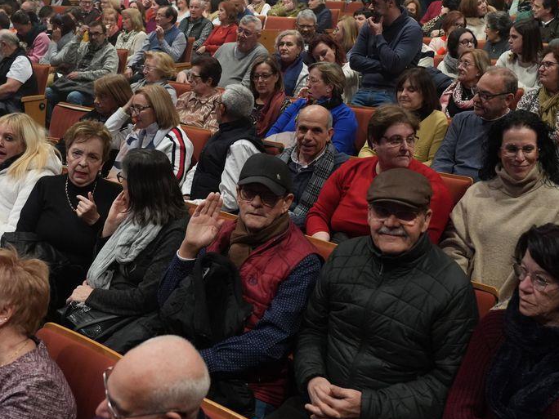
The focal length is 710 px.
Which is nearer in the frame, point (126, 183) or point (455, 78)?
point (126, 183)

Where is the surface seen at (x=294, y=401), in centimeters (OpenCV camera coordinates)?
(5, 61, 230)

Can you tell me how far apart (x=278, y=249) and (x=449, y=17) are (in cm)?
516

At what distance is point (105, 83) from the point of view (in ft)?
15.4

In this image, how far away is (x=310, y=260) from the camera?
94.4 inches

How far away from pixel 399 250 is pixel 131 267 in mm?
1141

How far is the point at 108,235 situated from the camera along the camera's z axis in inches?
118

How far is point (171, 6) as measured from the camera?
24.5ft

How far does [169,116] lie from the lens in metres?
4.12

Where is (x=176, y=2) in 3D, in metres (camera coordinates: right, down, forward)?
(-1.43, -2.86, 9.62)

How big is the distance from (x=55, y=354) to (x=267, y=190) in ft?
2.81

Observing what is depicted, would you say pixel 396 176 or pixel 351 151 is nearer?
pixel 396 176

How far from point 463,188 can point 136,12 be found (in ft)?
18.5

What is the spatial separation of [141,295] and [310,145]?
3.95 feet

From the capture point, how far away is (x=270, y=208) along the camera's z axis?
2.45m

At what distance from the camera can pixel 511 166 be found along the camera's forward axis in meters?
2.73

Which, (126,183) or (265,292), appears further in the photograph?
(126,183)

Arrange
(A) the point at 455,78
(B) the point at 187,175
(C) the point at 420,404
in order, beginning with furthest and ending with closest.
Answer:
(A) the point at 455,78, (B) the point at 187,175, (C) the point at 420,404

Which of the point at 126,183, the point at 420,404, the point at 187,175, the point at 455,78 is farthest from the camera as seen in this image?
the point at 455,78

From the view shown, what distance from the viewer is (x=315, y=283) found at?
7.78 ft

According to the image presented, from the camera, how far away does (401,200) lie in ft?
6.99

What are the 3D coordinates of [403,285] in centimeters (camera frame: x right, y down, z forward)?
(37, 22, 213)

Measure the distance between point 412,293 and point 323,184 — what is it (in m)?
1.35
